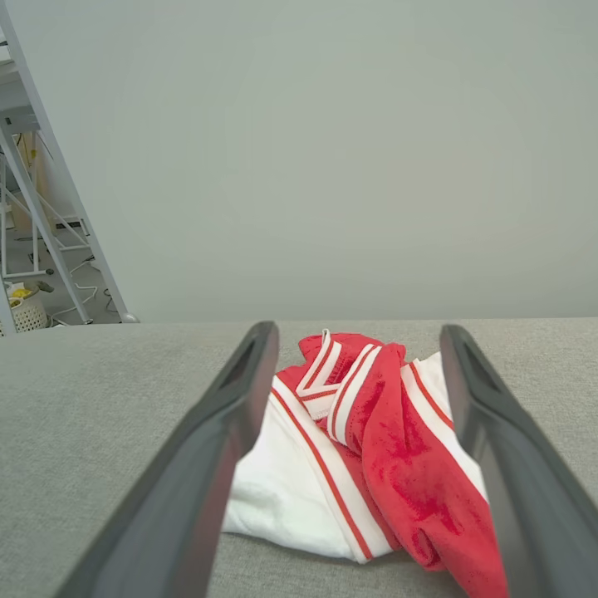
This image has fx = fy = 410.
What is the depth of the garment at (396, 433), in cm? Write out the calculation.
Real span ≈ 12.4 cm
Opposite edges: (363, 562), (415, 361)
Apparent span = √((415 − 363)² + (562 − 361)²) = 208 px
Depth = focal length × real span / apparent span = 410 × 12.4 / 208 = 24.4 cm
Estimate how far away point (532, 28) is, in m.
0.47
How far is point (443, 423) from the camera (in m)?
0.23
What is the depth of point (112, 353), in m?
0.46
